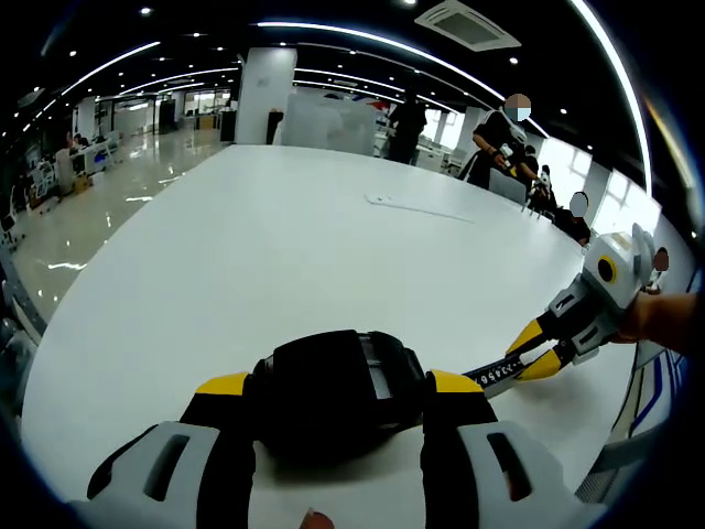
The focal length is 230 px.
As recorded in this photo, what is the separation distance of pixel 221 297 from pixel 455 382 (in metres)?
0.218

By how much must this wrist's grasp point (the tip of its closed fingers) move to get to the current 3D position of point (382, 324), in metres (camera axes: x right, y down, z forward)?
(0.030, -0.002, 0.110)

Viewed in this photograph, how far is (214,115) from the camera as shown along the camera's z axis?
397.0 cm

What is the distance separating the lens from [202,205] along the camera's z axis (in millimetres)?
359

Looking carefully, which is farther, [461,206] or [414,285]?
[461,206]

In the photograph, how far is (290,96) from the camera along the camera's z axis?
33.77 inches

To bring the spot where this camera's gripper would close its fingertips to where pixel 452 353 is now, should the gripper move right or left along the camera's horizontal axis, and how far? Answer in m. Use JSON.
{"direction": "right", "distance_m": 0.101}

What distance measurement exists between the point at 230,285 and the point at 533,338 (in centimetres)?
32.4

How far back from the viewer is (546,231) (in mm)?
876

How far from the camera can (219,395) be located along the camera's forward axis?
2.98 inches

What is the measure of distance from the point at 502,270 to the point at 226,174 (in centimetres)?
67.7

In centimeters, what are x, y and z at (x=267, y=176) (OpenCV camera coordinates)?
(-20.3, -22.6, 52.6)

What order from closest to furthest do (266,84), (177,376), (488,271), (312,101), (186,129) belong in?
1. (177,376)
2. (488,271)
3. (312,101)
4. (266,84)
5. (186,129)

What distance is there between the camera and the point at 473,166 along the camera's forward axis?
132.0 cm

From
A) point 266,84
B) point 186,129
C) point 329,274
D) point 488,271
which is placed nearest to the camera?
point 329,274

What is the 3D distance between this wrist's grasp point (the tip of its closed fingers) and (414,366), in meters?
0.036

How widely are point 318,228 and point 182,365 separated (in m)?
0.269

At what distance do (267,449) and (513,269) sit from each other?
1.650 feet

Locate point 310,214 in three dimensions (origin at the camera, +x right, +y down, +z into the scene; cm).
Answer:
(-6.7, -9.2, 39.2)

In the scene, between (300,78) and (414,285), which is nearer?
(414,285)

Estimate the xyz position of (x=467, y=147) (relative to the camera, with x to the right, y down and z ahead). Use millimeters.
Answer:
(3193, -3231, 5064)

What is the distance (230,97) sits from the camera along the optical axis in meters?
3.625

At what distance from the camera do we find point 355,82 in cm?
493.0

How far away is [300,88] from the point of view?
15.946ft

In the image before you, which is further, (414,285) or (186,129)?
(186,129)

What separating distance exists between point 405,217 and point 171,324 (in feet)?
1.456

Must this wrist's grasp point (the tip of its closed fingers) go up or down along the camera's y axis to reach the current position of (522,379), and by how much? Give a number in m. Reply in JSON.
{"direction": "down", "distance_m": 0.056}
